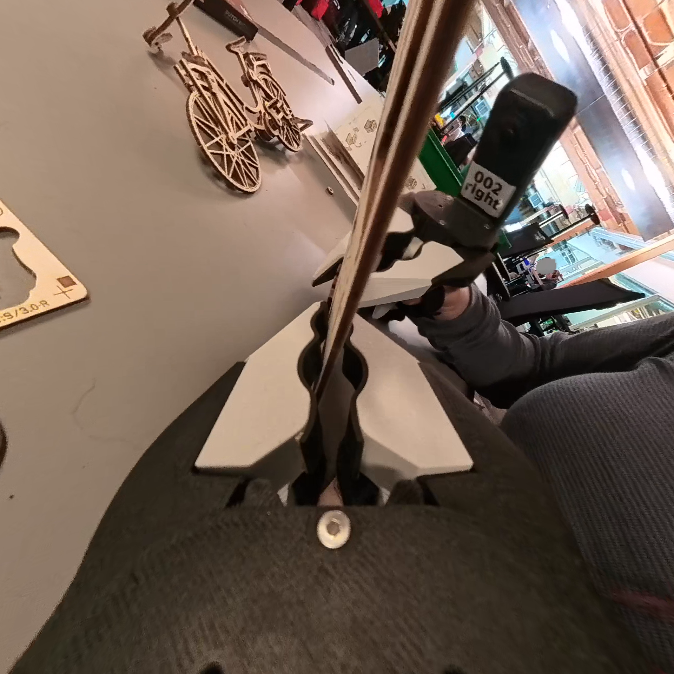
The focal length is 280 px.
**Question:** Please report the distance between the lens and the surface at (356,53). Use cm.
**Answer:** 347.0 centimeters

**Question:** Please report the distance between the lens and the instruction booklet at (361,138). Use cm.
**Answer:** 42.3 centimeters

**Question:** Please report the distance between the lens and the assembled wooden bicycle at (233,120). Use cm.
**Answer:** 21.6 centimeters

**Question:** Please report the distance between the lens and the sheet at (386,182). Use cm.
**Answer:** 5.7 centimeters

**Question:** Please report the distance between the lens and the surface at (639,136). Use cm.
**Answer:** 403.9 centimeters

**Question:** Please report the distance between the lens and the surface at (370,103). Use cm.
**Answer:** 41.3 centimeters

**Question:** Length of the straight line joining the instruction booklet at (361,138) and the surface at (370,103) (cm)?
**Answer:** 4.8 centimeters

